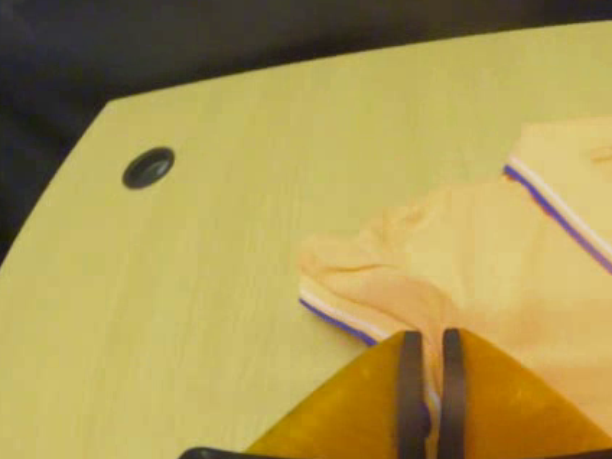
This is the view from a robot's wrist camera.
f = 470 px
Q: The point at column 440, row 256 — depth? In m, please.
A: Approximately 0.227 meters
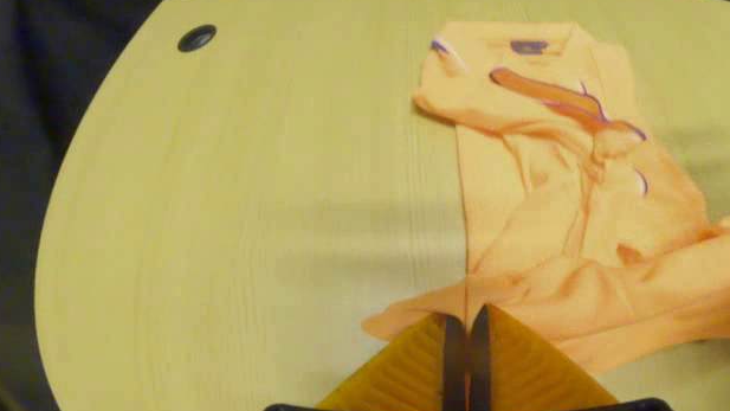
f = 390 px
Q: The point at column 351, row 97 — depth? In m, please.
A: Approximately 0.342 meters
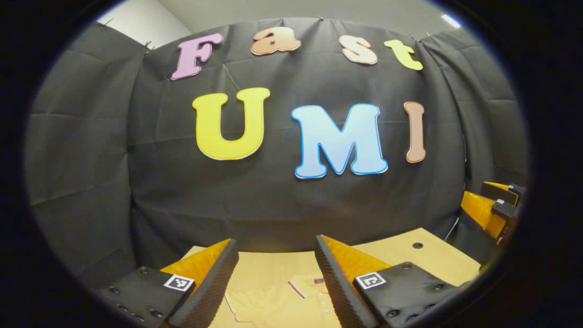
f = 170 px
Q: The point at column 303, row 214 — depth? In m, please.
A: Approximately 0.682 meters
